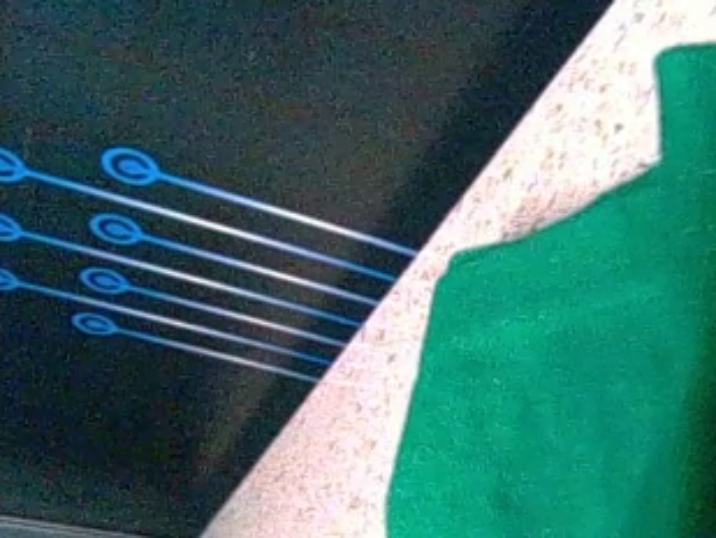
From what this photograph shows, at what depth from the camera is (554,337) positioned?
0.518 ft

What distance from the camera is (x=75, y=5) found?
238 millimetres

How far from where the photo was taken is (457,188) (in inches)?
11.07

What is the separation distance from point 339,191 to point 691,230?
7.02 inches

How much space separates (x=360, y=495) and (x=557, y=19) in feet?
0.48

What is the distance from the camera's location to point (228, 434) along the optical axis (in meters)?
0.46

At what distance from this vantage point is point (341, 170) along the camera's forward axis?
0.28 meters

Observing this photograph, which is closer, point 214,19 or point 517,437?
point 517,437

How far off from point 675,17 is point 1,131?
0.659ft

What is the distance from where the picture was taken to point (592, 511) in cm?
13.7

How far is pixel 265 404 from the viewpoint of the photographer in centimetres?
42.7

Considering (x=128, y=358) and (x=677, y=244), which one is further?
(x=128, y=358)

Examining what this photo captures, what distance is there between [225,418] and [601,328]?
322 millimetres

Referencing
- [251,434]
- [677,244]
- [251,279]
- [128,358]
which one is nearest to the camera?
[677,244]

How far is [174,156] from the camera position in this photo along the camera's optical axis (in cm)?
28.3

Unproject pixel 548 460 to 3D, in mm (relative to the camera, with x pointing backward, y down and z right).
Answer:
(-151, 33, 32)

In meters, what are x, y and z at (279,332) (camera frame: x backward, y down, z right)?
(-0.367, 0.026, -0.031)

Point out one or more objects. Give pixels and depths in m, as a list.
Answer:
- t-shirt (615, 464): 0.133 m
